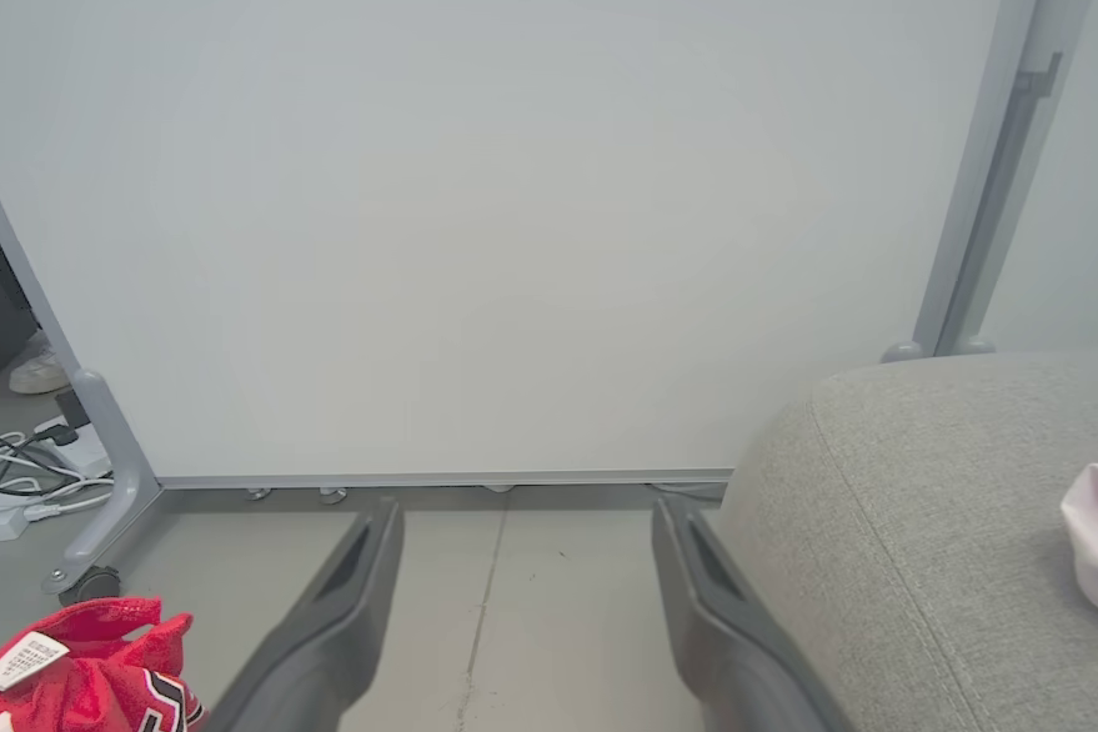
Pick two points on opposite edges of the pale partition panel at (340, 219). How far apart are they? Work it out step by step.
True size ≈ 91.8 cm
Endpoints: (9, 219), (942, 219)
Size in pixels = 942 − 9 = 933 px
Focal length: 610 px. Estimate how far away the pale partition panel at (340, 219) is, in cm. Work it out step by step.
Depth = focal length × true size / size in pixels = 610 × 91.8 / 933 = 60.0 cm
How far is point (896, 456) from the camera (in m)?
0.300
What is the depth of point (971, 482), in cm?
26.8
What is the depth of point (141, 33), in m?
0.513
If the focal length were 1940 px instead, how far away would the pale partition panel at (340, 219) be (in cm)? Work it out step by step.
Depth = focal length × true size / size in pixels = 1940 × 91.8 / 933 = 190.9 cm
